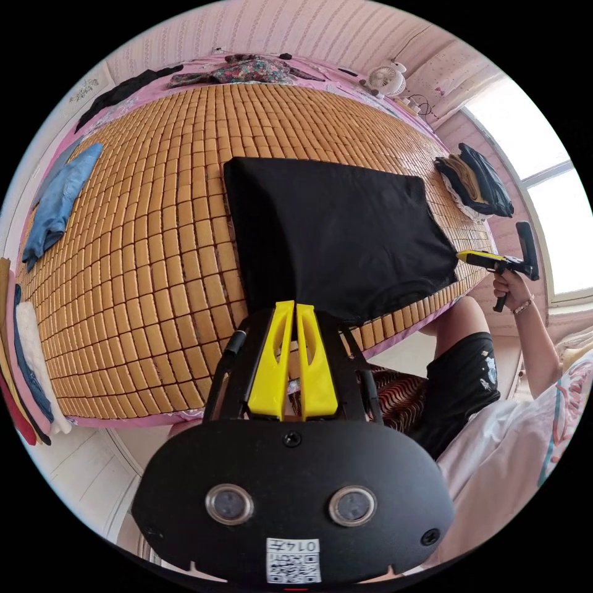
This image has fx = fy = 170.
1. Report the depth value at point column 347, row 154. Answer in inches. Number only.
12.3
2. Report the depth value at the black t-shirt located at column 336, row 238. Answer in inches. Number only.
10.3
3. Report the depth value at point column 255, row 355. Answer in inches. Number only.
3.1
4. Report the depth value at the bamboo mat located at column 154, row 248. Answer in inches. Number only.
7.2
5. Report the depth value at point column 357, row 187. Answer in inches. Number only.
11.5
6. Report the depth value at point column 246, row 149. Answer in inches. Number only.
9.4
